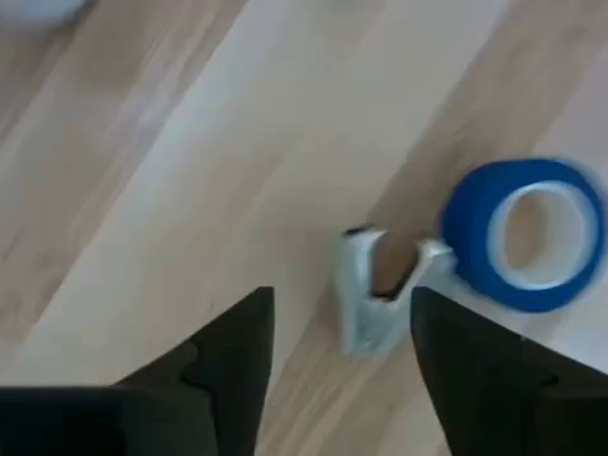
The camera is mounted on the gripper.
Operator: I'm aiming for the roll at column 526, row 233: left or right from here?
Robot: right
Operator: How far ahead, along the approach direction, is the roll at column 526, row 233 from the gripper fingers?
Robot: 2.8 inches
